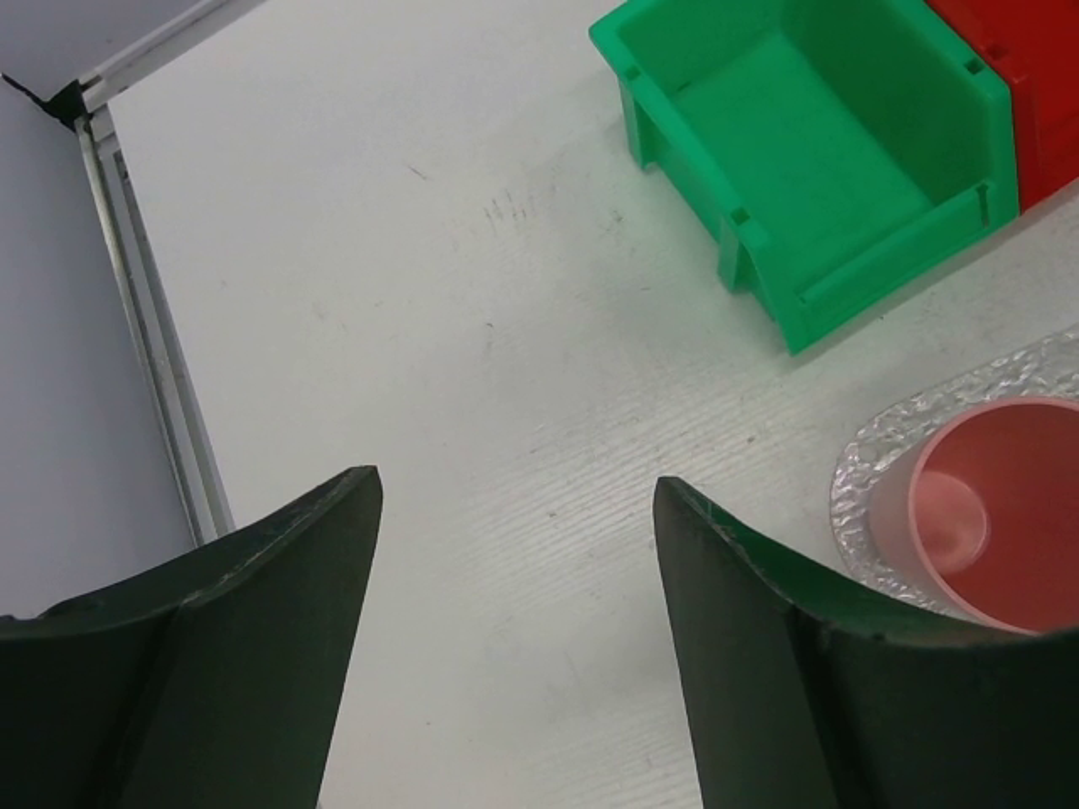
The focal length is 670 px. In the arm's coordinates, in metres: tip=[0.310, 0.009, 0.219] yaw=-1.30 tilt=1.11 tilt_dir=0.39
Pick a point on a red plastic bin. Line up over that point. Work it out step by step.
Red plastic bin: pixel (1039, 66)
Going straight down, the gripper lands at: (624, 527)
Error right in the image ≈ 0.182 m
Error up in the image ≈ 0.185 m
Image right, in the arm's axes = (cos(yaw), sin(yaw)) = (cos(-1.30), sin(-1.30)) = (0.267, -0.964)
Image up, in the arm's axes = (-sin(yaw), cos(yaw)) = (0.964, 0.267)
Move = error right × image right + error up × image up = 0.182 × (0.267, -0.964) + 0.185 × (0.964, 0.267) = (0.227, -0.126) m
New position = tip + move = (0.310, 0.009) + (0.227, -0.126) = (0.537, -0.117) m
Length of the move = √(0.227² + (-0.126)²) = 0.260 m
Lined up before moving (within 0.02 m)? 0.260 ≥ 0.02, so no
